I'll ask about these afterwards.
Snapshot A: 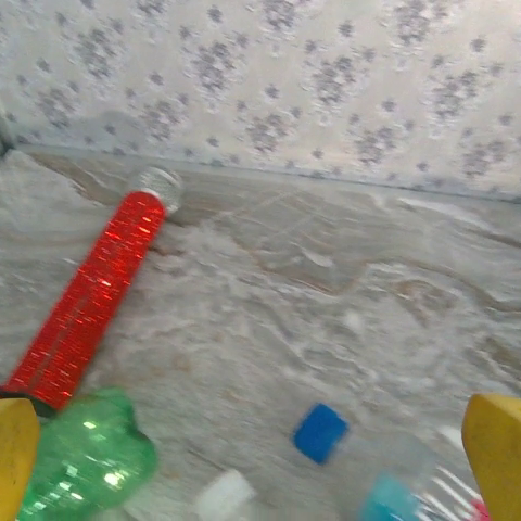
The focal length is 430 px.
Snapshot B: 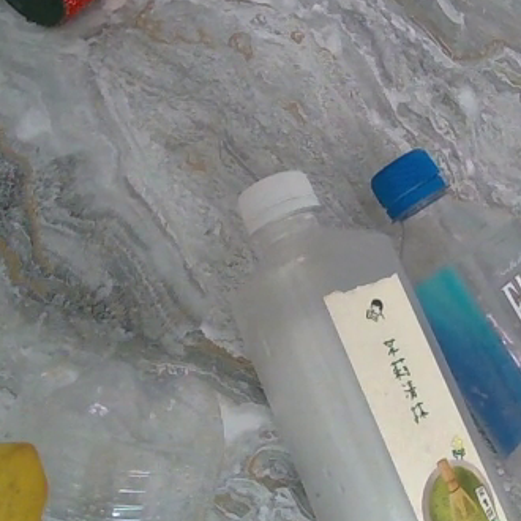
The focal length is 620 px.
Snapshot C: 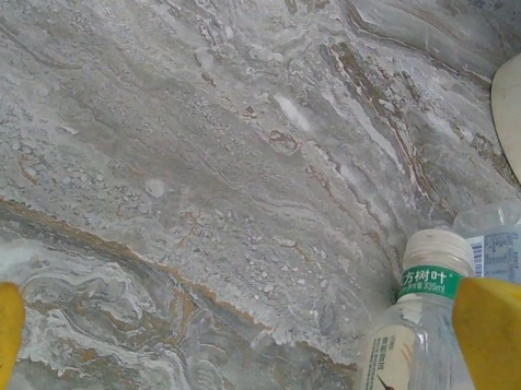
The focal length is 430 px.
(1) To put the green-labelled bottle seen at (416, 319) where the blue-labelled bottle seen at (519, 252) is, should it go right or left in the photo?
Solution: Right.
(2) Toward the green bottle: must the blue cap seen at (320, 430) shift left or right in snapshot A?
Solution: Left.
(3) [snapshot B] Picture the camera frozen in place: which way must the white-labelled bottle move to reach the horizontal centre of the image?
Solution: Left.
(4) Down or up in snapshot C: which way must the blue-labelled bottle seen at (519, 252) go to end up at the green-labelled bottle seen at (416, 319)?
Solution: Down.
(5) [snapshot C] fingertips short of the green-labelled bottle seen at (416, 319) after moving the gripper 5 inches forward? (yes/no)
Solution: No.
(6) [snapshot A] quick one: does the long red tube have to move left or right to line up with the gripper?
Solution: Right.
